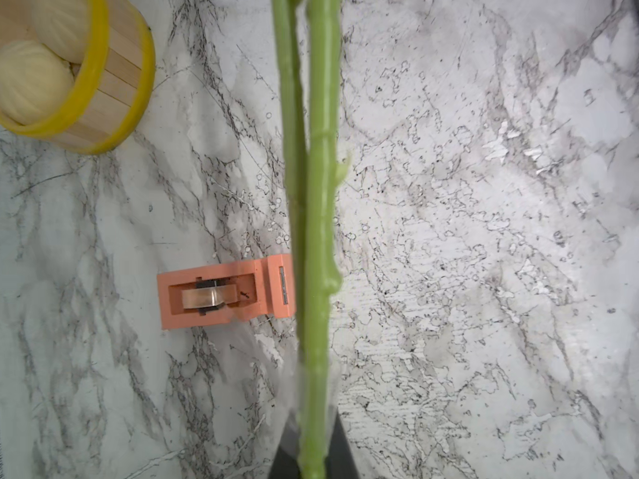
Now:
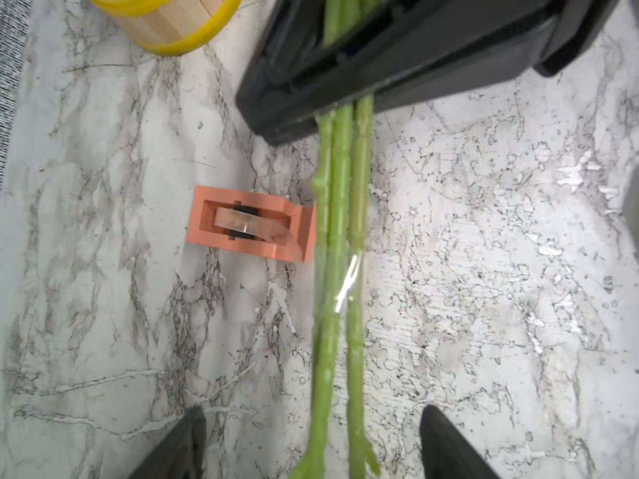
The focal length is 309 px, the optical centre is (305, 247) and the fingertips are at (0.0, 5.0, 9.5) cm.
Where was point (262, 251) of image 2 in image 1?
[235, 315]
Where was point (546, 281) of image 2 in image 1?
[503, 253]
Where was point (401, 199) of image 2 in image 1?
[351, 219]
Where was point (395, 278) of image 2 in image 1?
[367, 294]
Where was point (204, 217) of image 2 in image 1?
[173, 302]
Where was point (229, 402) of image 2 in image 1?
[251, 460]
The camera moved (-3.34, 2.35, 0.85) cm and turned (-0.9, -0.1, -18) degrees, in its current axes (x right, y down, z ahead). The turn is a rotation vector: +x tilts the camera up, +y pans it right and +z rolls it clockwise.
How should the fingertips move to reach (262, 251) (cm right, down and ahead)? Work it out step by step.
In image 1: (235, 315)
Lens distortion: small
With the camera's turn undone = (235, 315) rotated by (0.9, 0.1, 18) degrees = (219, 285)
Disparity in x = 219 - 262 = -43 px
Pixels from centre = 219 - 305 = -86 px
Depth = (focal length * move right - pixels from centre * move ahead) / disparity = (309 * (-3.34) - (-86) * 0.85) / (-43) = (-1032.06 - (-73.1)) / (-43) = -958.96 / (-43) = 22.3 cm
Right of the camera = (x - centre x) * depth / focal length = (262 - 305) * 22.3 / 309 = -3.1 cm
Down from the camera = (y - centre y) * depth / focal length = (251 - 247) * 22.3 / 309 = 0.3 cm
Offset = (right, down, depth) - fingertips = (-3.1, 0.3, 22.3) - (0.0, 5.0, 9.5) = (-3.1, -4.7, 12.8) cm
Between the fingers? no
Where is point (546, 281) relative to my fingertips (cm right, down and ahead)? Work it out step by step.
In image 1: (503, 253)
Lens distortion: small
With the camera's turn undone = (503, 253) rotated by (0.9, 0.1, 18) degrees = (493, 309)
Disparity in x = 493 - 546 = -53 px
Pixels from centre = 493 - 305 = 188 px
Depth = (focal length * move right - pixels from centre * move ahead) / disparity = (309 * (-3.34) - 188 * 0.85) / (-53) = (-1032.06 - 159.8) / (-53) = -1191.86 / (-53) = 22.5 cm
Right of the camera ≈ 17.5 cm
Down from the camera ≈ 2.3 cm
Offset = (right, down, depth) - fingertips = (17.5, 2.3, 22.5) - (0.0, 5.0, 9.5) = (17.5, -2.7, 13.0) cm
Between the fingers? no
